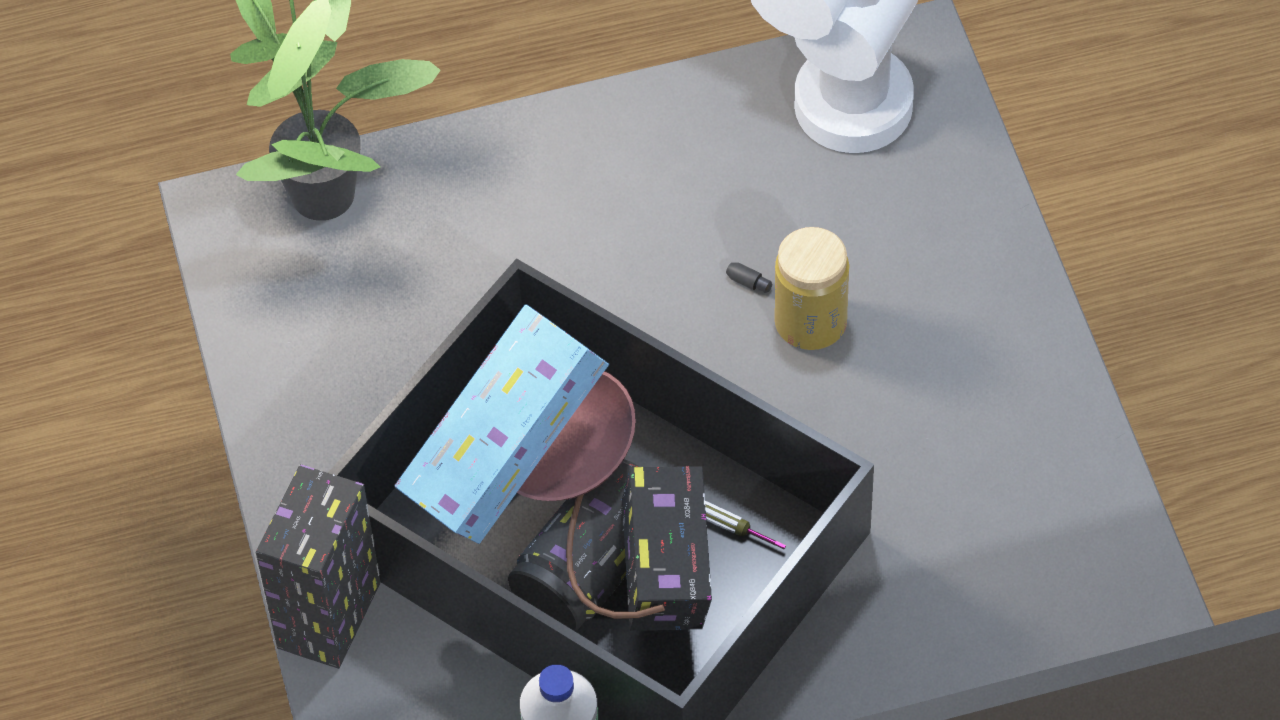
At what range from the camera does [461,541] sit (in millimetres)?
3351

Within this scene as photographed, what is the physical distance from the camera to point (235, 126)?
4424mm

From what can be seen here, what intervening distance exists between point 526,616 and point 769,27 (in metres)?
1.478

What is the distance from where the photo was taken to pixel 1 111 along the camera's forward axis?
4.446m

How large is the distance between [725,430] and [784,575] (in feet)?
0.711

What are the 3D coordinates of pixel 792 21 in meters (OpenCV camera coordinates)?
(0.145, -0.323, 3.452)

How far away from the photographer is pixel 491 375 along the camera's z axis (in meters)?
3.224

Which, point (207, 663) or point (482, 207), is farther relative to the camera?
point (207, 663)

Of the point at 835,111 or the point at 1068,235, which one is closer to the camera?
the point at 835,111

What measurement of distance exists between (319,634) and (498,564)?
193 millimetres

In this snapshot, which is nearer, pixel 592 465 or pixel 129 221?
pixel 592 465

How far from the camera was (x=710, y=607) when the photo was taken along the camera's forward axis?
3306 mm

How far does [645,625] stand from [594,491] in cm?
14.3

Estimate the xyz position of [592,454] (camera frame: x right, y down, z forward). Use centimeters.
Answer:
(-4.3, 8.6, 329.3)

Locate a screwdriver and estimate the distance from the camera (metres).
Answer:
(734, 523), 3.336 metres

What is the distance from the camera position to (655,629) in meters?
3.219

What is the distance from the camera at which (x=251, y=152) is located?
173.29 inches

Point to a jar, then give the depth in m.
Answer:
(589, 555), 3.245 m

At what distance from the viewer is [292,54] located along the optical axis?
127.21 inches
